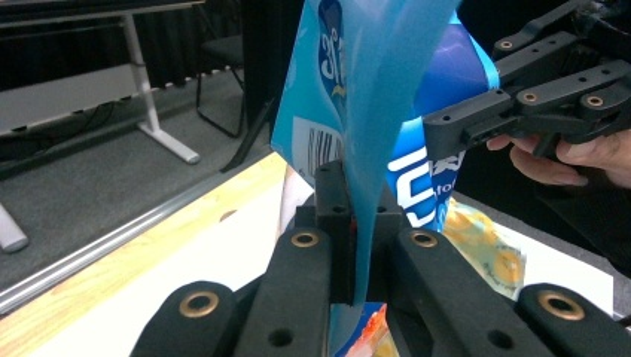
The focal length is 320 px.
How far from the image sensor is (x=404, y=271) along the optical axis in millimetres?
70

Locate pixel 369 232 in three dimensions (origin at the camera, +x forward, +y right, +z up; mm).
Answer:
(73, 12, -12)

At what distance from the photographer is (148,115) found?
169.1 cm

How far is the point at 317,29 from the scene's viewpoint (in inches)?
4.97

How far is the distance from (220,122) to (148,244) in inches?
61.90

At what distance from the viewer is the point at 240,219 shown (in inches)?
19.72

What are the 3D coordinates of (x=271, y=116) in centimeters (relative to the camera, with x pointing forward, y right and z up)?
(165.0, -22.5, 31.7)

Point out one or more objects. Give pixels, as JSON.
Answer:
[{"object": "blue film", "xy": [365, 185]}]

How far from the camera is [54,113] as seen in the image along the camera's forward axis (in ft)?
4.61

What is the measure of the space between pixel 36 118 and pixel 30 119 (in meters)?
0.02

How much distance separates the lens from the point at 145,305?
0.38m

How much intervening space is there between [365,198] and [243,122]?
1.85 meters

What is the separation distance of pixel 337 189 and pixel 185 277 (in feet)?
1.26

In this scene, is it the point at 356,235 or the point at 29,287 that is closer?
the point at 356,235

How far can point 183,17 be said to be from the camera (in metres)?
2.12

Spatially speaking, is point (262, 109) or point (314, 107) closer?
point (314, 107)

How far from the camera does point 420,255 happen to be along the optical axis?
6.9cm

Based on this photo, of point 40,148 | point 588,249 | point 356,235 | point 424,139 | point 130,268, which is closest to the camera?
point 356,235
